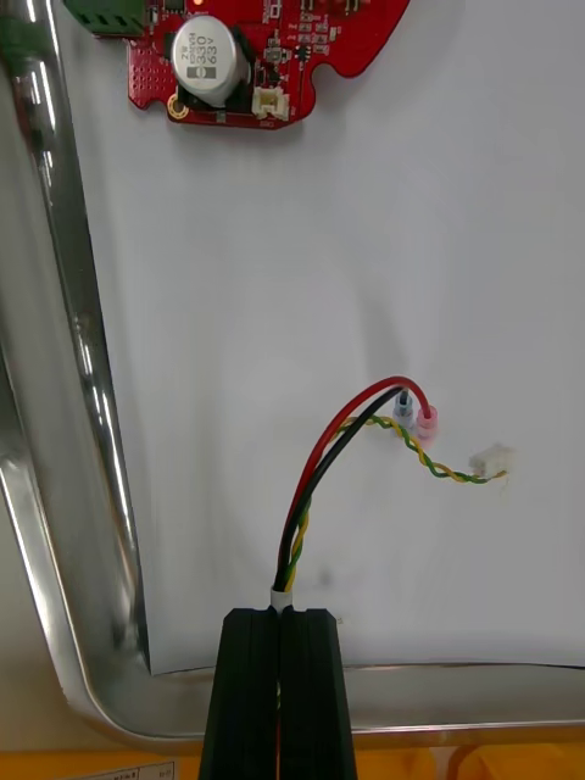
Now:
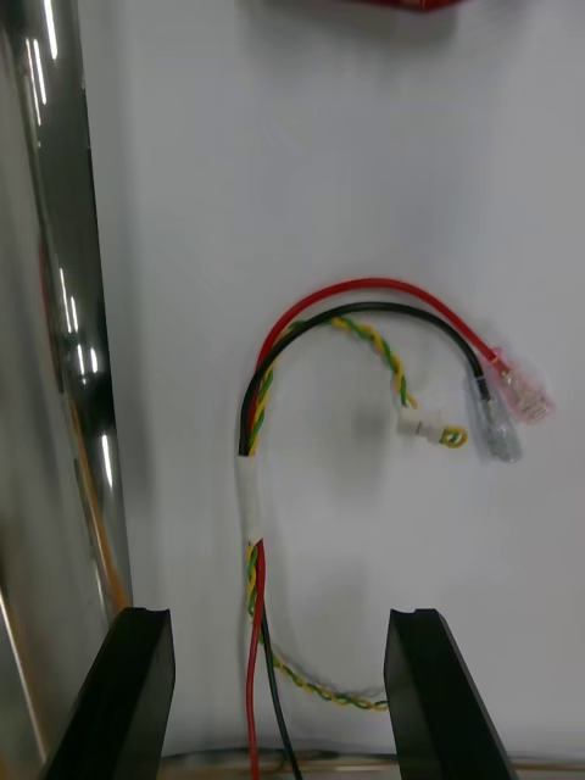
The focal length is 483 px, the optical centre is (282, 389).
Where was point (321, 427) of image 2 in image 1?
[256, 397]
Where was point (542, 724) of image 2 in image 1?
[468, 633]
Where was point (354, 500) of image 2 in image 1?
[288, 451]
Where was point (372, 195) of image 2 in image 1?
[268, 237]
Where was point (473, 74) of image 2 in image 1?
[320, 158]
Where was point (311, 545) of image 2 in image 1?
[262, 489]
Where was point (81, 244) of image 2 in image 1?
[84, 284]
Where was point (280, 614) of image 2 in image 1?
[247, 547]
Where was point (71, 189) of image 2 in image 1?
[76, 250]
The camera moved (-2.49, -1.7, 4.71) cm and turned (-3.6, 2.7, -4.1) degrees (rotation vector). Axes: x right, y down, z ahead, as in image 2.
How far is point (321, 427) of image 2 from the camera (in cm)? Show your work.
In image 1: (256, 397)
Lens distortion: small
Corrected for the turn = (256, 397) rotated by (3.6, -2.7, 4.1) degrees = (234, 364)
Parallax in x = 234 − 321 = -87 px
Pixels from centre = 234 − 282 = -48 px
Depth = (focal length × move right − pixels from centre × move ahead) / parallax = (483 × (-2.49) − (-48) × 4.71) / (-87) = (-1202.67 − (-226.08)) / (-87) = -976.59 / (-87) = 11.2 cm
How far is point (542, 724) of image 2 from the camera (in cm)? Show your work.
In image 1: (468, 633)
Lens distortion: small
Corrected for the turn = (468, 633) rotated by (3.6, -2.7, 4.1) degrees = (421, 604)
Parallax in x = 421 − 542 = -121 px
Pixels from centre = 421 − 282 = 139 px
Depth = (focal length × move right − pixels from centre × move ahead) / parallax = (483 × (-2.49) − 139 × 4.71) / (-121) = (-1202.67 − 654.69) / (-121) = -1857.36 / (-121) = 15.4 cm
